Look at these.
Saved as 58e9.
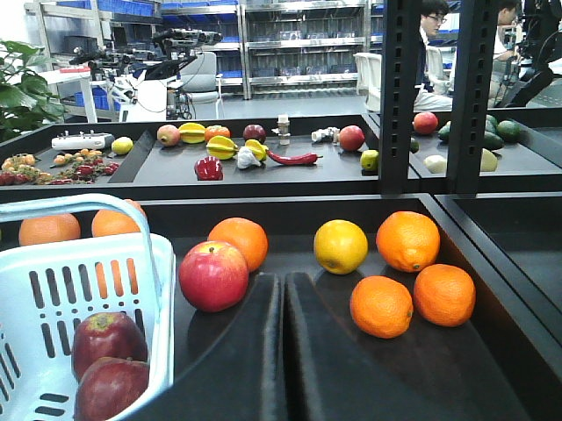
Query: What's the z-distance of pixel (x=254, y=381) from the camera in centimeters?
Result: It's about 6.8 cm away.
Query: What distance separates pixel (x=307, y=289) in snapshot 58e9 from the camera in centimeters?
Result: 10.5 cm from the camera.
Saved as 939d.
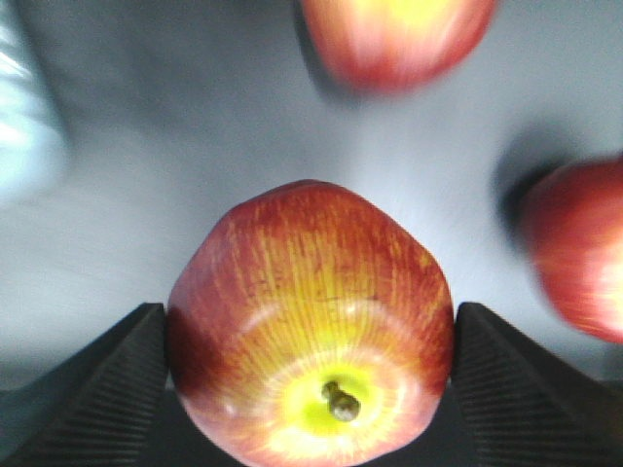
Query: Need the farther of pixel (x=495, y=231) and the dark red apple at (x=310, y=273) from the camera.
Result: Pixel (x=495, y=231) is more distant.
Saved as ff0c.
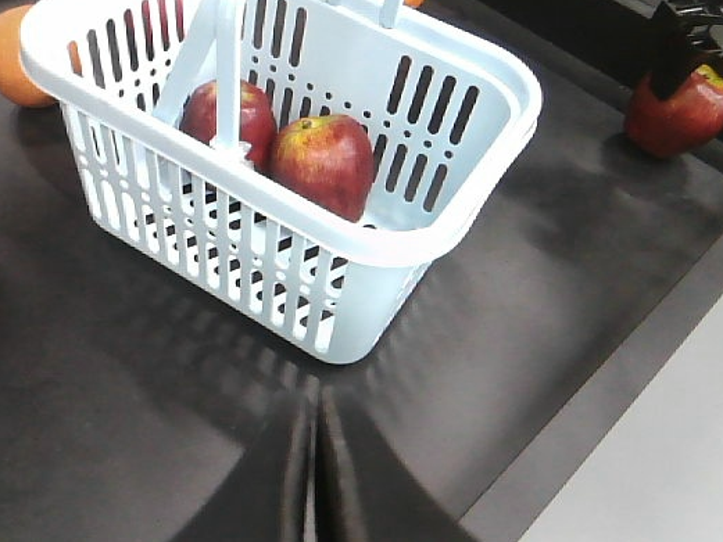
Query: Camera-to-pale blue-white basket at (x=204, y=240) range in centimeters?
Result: 39.7 cm from the camera.
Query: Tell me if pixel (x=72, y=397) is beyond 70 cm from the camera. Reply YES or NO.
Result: NO
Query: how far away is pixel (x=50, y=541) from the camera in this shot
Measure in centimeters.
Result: 34.0 cm or so.
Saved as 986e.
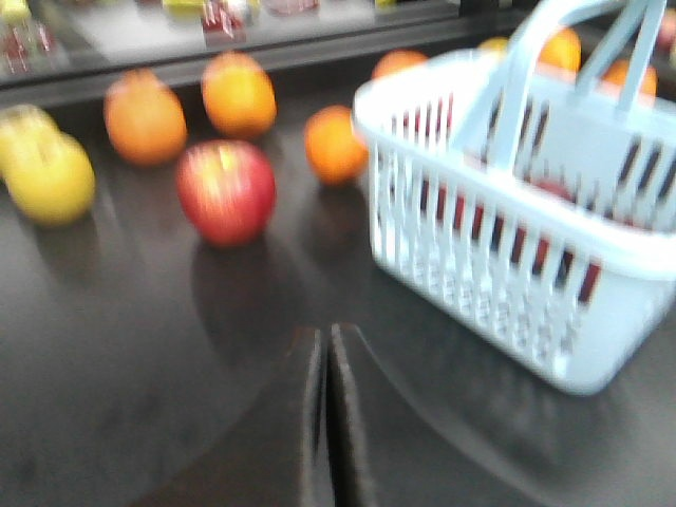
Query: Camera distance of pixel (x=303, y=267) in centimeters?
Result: About 49.5 cm.
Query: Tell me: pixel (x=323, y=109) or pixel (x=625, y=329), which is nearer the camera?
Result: Pixel (x=625, y=329) is closest.
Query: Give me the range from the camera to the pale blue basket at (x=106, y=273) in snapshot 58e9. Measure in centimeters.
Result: 49.2 cm.
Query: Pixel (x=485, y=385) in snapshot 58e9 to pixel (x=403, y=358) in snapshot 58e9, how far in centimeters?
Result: About 8.7 cm, straight-line.
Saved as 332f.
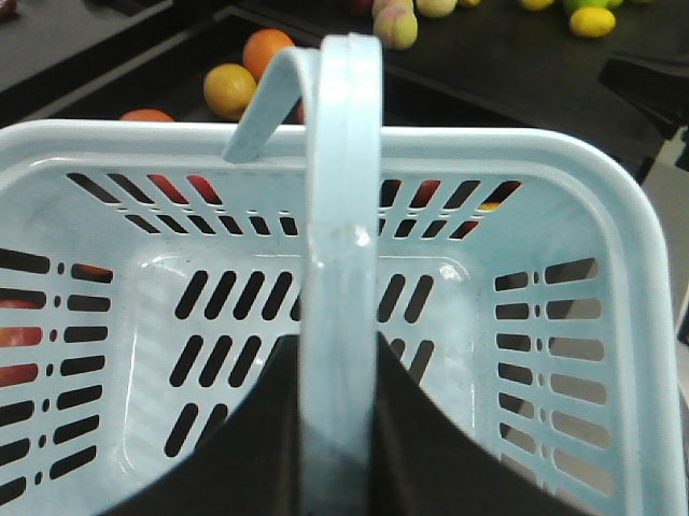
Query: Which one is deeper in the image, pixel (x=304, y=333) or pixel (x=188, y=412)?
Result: Pixel (x=188, y=412) is deeper.
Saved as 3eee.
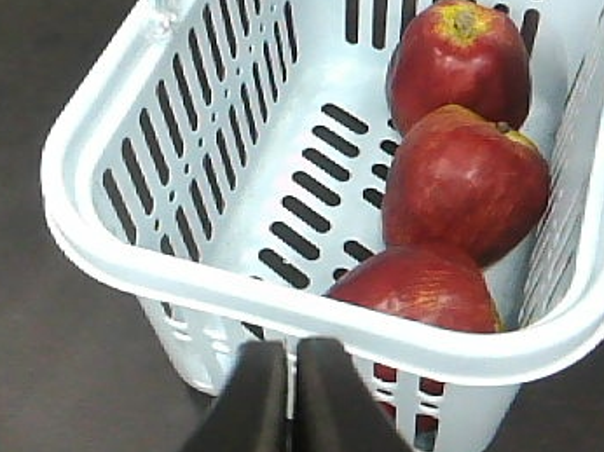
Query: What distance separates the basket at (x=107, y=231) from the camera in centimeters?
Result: About 29.0 cm.
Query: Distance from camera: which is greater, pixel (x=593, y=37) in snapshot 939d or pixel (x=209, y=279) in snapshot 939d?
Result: Pixel (x=593, y=37) in snapshot 939d lies farther out.
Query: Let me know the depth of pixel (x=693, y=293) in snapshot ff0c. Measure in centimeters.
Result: 43.9 cm.
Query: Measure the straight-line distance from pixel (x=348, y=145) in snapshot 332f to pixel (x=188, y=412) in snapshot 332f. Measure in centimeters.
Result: About 27.3 cm apart.
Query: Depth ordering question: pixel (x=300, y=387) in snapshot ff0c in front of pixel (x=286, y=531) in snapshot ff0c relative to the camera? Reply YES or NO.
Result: NO
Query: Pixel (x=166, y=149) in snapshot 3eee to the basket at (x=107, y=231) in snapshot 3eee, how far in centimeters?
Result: ~7.7 cm
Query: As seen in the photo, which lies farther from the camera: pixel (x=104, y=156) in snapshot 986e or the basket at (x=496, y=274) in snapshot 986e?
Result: Pixel (x=104, y=156) in snapshot 986e lies farther out.
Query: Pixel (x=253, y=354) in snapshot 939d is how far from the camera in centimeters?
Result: It's 9.8 cm away.
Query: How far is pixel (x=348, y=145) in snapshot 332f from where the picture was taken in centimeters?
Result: It's 9.6 cm away.
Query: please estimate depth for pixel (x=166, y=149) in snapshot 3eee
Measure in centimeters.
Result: Roughly 35.8 cm.
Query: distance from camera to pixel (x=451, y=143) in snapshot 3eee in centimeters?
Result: Roughly 37.5 cm from the viewpoint.
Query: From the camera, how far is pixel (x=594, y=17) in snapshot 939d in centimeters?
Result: It's 25.6 cm away.
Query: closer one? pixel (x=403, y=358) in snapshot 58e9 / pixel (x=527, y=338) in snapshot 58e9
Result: Pixel (x=527, y=338) in snapshot 58e9 is nearer the lens.
